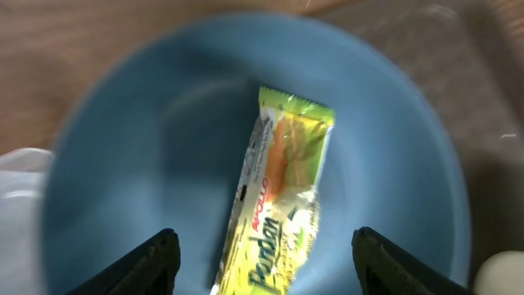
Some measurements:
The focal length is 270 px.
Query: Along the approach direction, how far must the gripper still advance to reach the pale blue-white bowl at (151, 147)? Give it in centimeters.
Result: About 7.3 cm, forward only.
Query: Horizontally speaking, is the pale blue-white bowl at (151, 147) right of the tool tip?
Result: no
